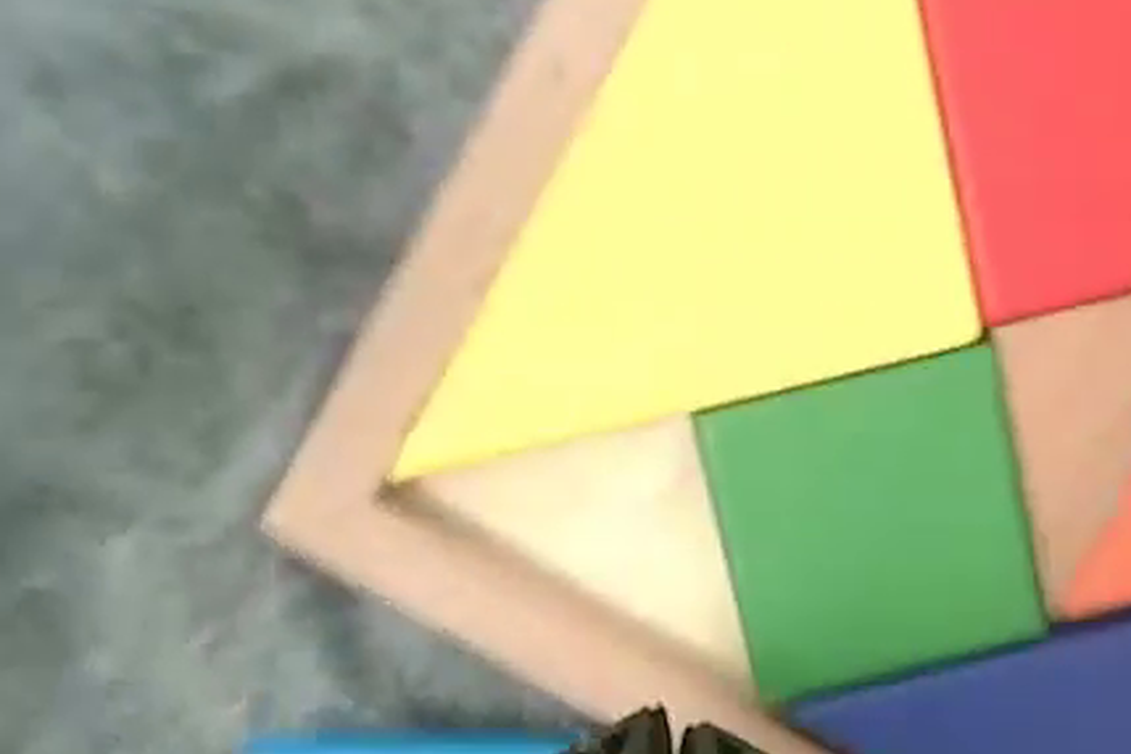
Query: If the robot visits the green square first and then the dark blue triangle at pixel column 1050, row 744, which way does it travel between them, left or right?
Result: right
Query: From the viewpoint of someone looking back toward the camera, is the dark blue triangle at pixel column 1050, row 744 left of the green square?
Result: yes
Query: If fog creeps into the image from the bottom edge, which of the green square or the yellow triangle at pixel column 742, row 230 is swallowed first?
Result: the green square
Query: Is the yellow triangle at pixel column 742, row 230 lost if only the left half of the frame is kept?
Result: yes
